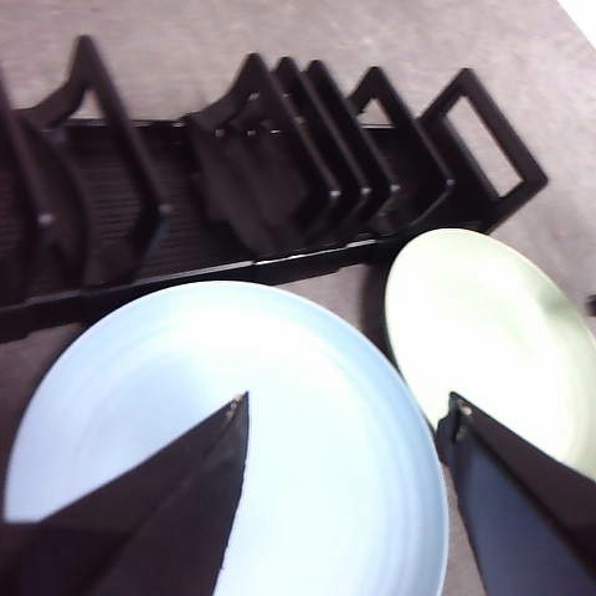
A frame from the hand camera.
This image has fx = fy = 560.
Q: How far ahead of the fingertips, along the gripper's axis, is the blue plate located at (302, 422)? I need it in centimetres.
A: About 16.0 cm along the axis.
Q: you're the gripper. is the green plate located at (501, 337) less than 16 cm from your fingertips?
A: No
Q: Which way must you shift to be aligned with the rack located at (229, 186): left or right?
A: For the rack located at (229, 186), it's left.
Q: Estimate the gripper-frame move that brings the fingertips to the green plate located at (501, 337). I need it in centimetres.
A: The gripper should go 11.5 cm to the right, 10.6 cm down and 28.6 cm forward.
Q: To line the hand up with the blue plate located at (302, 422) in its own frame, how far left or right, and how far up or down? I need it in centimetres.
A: The alignment correction needed for the blue plate located at (302, 422) in the gripper's frame is 2.6 cm to the left and 10.1 cm down.
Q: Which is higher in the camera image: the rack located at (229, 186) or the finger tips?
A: The rack located at (229, 186) is higher in the camera image.
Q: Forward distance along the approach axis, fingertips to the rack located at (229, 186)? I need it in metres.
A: Around 0.238 m forward.
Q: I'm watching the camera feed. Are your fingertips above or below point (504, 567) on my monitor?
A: In the camera image, the fingertips are above point (504, 567).
